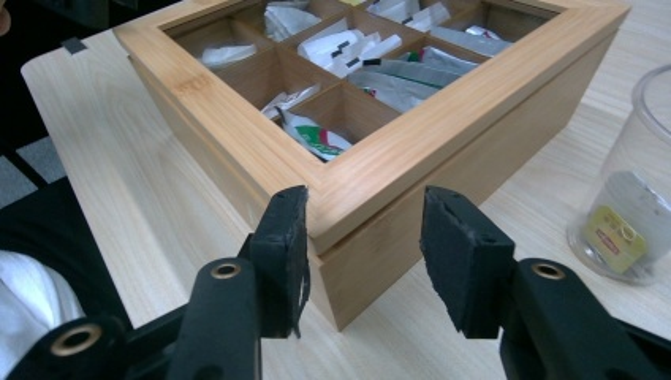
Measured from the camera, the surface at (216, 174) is 23 cm away.
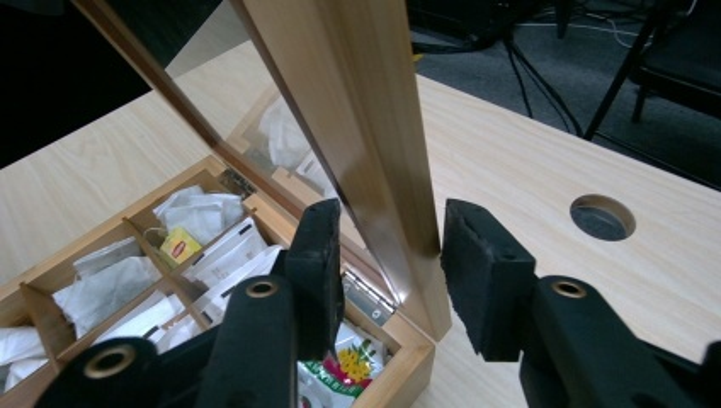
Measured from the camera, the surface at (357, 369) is 20 cm away.
